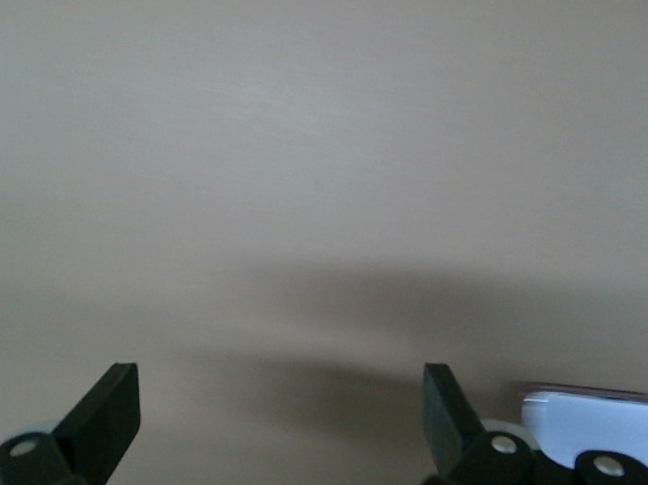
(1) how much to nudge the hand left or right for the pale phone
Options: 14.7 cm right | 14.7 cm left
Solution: 14.7 cm right
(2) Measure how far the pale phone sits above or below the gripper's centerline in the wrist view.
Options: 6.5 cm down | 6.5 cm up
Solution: 6.5 cm down
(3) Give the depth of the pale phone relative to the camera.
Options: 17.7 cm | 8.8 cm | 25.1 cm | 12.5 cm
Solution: 25.1 cm
